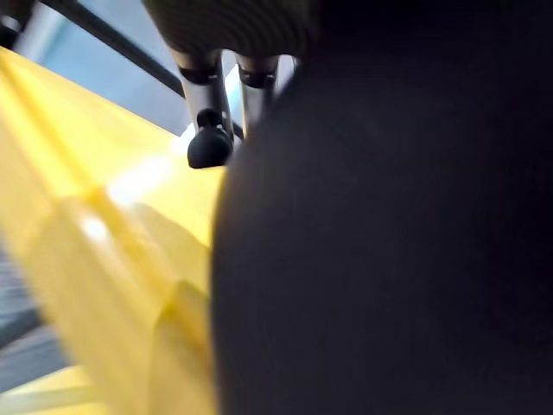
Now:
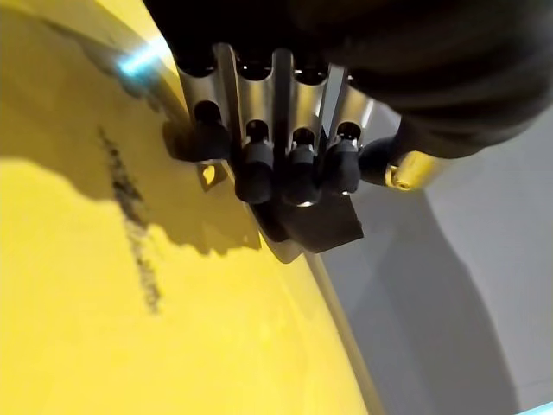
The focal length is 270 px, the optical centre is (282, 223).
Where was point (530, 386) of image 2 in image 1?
out of view
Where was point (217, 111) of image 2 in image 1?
on the gripper
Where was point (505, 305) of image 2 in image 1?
out of view
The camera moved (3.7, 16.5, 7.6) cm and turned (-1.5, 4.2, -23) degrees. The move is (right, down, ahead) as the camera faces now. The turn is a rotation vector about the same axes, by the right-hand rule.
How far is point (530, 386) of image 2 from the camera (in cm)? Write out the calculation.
Same point in image 1: out of view, so can't triangulate
Depth ≈ 55.1 cm
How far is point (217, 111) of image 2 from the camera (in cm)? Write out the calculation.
Same point in image 1: it moves with the camera, so can't triangulate
Depth ≈ 7.2 cm
